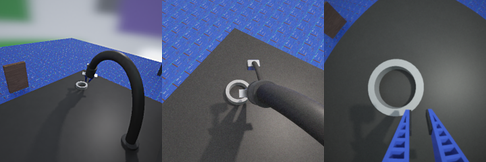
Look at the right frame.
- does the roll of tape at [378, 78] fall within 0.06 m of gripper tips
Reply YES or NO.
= NO
